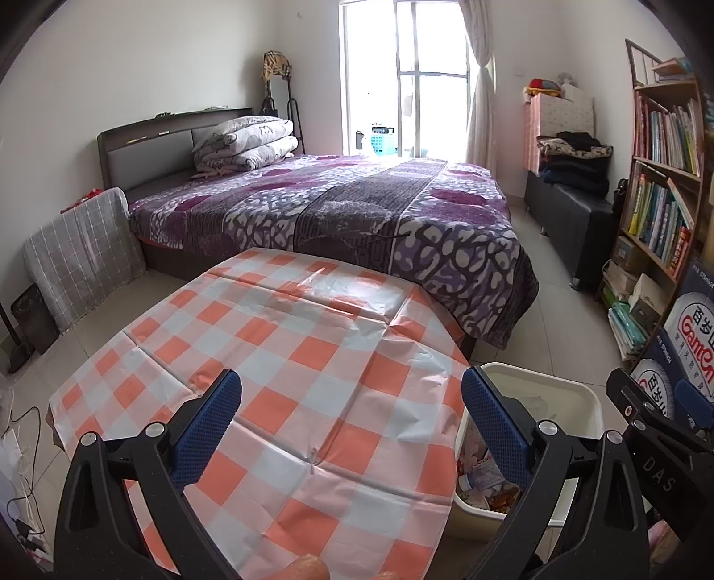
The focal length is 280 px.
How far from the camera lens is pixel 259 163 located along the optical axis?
164.8cm

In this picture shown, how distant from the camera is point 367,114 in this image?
2.428 m

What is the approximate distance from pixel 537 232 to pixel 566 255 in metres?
0.635

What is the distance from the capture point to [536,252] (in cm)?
130.0

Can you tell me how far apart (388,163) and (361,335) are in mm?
1356

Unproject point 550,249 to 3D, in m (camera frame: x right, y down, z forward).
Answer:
(1.216, -0.284, 1.342)

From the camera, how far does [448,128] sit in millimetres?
2114

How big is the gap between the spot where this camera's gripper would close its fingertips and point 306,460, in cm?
19.8

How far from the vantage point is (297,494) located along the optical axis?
22.3 centimetres

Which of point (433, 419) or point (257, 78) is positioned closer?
point (433, 419)

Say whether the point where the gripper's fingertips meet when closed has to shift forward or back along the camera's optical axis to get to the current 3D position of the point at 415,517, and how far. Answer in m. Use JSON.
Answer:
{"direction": "forward", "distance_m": 0.064}

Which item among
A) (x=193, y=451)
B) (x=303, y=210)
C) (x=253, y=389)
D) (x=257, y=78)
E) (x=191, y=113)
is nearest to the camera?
(x=193, y=451)

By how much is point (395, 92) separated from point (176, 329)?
270.4 centimetres

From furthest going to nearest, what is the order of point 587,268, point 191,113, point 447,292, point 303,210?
point 191,113
point 587,268
point 303,210
point 447,292

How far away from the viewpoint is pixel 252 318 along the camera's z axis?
465 millimetres

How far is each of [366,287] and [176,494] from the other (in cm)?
50.3

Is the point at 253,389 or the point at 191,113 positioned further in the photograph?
the point at 191,113

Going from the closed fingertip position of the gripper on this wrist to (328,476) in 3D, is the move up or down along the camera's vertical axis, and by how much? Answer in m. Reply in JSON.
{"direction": "down", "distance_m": 0.154}

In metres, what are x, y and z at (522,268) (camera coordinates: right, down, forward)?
(0.384, -0.062, 0.533)

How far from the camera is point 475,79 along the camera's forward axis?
166.3cm

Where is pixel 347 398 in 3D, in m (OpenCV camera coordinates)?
(-0.005, 0.127, 0.326)

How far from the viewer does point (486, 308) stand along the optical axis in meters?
0.516

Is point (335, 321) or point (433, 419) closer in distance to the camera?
point (433, 419)

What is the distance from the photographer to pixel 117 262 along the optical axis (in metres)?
1.059

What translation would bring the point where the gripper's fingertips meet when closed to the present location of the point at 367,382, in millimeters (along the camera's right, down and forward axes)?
(21, 77, 215)

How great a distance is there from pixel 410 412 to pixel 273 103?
2813 millimetres

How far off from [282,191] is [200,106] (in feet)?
5.613
